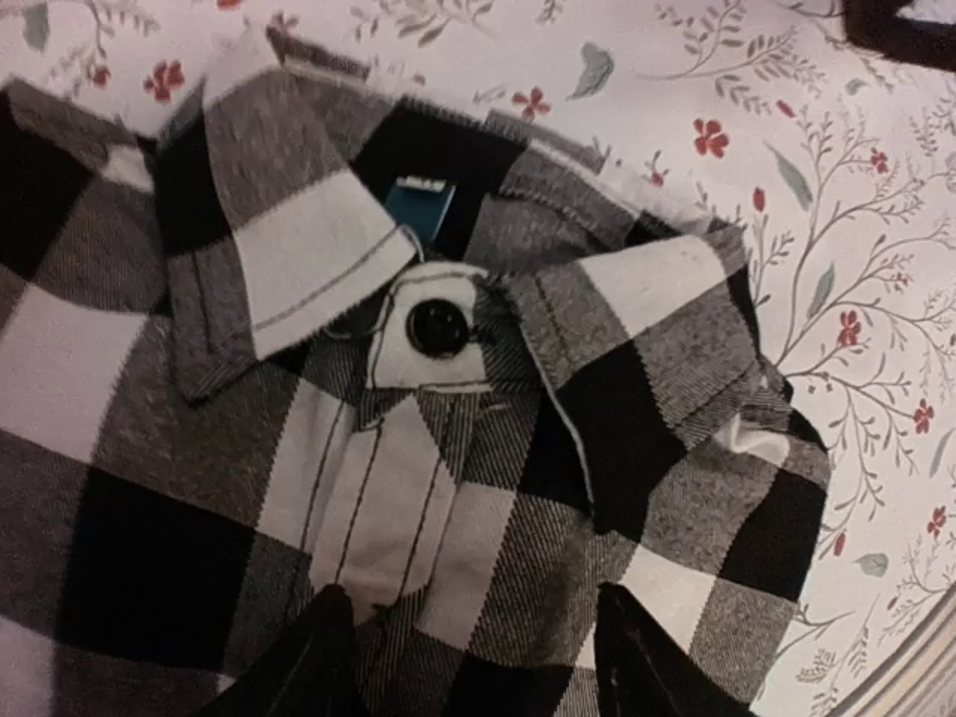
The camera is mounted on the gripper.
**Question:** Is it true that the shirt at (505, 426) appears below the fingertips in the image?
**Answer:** no

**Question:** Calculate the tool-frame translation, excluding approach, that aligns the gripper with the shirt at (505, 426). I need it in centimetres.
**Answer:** 0.6 cm right and 3.1 cm up

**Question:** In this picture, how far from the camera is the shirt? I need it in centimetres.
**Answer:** roughly 10.0 cm

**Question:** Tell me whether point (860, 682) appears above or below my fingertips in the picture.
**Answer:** below

